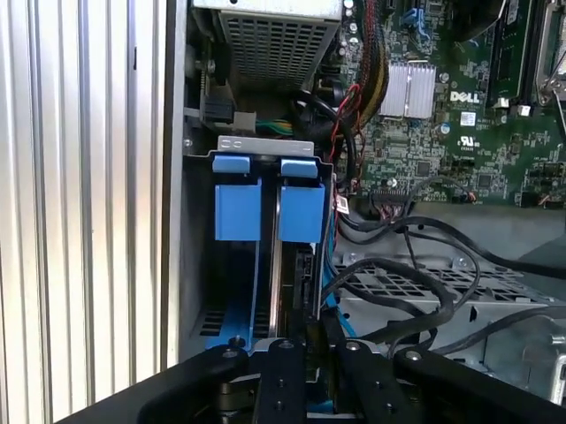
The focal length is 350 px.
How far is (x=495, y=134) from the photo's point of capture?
30.9 cm

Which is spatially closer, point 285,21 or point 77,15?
point 285,21

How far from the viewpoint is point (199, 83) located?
16.9 cm

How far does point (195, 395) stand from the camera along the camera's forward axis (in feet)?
0.289

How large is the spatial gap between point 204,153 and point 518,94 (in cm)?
27.4

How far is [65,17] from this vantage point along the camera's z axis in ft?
0.930

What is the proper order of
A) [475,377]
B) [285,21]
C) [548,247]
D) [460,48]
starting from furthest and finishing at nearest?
1. [460,48]
2. [548,247]
3. [285,21]
4. [475,377]

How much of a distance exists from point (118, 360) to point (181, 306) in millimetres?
207

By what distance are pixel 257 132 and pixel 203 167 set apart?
2.63 inches

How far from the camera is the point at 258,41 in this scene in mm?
174

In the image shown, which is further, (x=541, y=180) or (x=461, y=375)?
(x=541, y=180)

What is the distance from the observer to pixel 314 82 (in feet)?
0.946

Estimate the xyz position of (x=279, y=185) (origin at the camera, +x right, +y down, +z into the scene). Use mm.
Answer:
(-2, -15, 169)

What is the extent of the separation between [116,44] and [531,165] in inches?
15.00

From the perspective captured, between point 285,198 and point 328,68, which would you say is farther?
point 328,68

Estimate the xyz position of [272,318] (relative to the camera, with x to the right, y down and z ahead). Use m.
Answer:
(-0.005, 0.052, 0.179)

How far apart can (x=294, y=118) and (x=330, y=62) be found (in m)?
0.070

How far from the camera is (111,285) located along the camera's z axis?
12.15 inches

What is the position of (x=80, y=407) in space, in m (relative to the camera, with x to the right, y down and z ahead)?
(-0.185, 0.175, 0.317)

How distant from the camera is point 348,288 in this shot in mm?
238

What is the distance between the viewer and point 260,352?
107 mm

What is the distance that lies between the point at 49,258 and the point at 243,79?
227 millimetres

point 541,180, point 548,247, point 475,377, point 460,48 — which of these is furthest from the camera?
point 541,180
